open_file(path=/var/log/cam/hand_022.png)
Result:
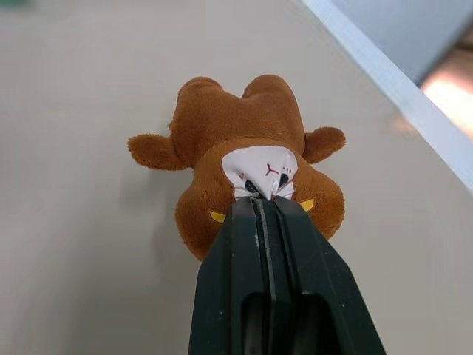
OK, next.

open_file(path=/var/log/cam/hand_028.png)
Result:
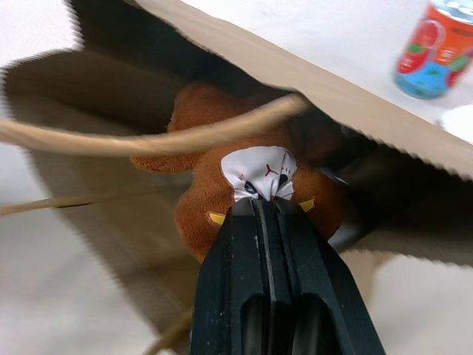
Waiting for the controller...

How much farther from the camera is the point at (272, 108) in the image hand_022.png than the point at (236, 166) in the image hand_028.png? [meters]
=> 0.041 metres.
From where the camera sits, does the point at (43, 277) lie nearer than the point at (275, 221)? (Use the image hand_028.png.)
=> No.
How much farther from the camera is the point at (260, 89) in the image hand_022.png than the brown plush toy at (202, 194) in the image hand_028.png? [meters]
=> 0.055 metres.
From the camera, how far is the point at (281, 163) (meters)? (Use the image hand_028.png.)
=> About 0.102 metres.
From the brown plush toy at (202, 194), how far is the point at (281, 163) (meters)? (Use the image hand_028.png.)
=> About 0.030 metres.
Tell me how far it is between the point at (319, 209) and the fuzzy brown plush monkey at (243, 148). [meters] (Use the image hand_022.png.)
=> About 0.039 metres.
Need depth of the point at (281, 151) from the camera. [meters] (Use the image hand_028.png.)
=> About 0.104 metres.
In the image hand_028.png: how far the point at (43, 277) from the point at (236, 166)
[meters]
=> About 0.147 metres.
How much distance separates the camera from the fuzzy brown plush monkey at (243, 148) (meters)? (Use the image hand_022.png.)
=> About 0.112 metres.
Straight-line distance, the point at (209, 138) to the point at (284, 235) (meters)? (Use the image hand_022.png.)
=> About 0.073 metres.
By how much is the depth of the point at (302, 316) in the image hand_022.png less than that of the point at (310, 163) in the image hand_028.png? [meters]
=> 0.063 metres.
